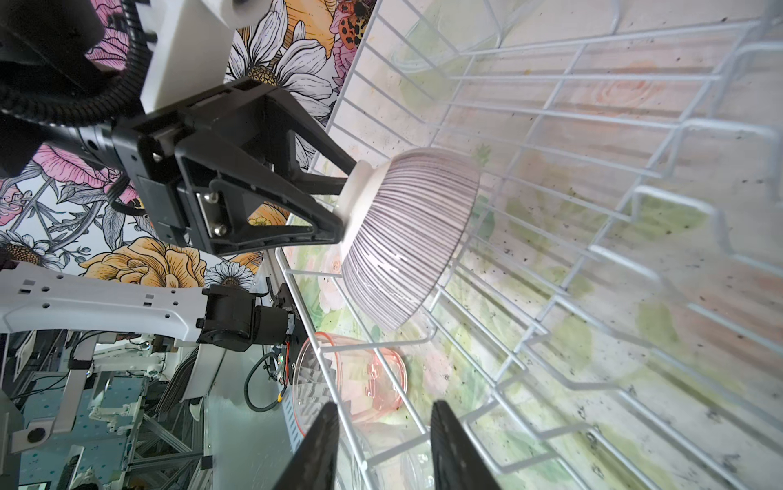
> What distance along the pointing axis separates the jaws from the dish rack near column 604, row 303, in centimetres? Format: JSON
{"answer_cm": 8.1}
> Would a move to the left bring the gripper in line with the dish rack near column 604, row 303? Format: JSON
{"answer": false}
